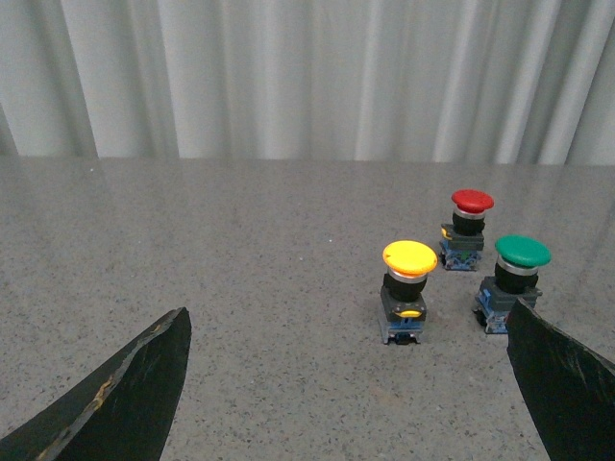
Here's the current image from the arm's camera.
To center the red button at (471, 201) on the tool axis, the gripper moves 14.4 centimetres right and 8.0 centimetres down.
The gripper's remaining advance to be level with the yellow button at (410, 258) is 15.1 centimetres.
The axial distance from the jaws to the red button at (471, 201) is 24.7 centimetres.
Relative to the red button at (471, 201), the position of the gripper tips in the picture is lower.
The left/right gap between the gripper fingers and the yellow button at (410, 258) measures 6.5 centimetres right.
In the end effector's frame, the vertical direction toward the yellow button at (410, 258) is down.
